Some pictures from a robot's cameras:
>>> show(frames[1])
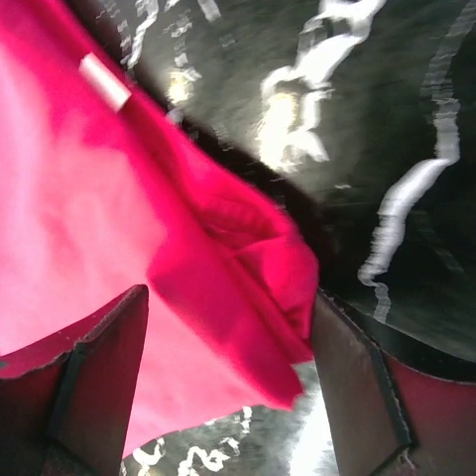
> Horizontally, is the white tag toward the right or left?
left
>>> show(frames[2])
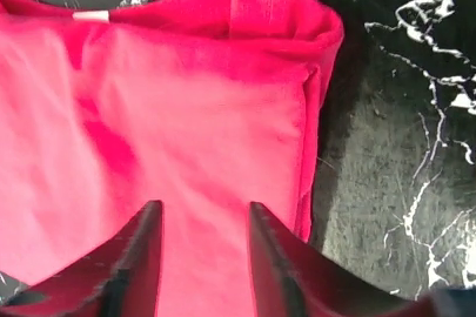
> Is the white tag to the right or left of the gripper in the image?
left
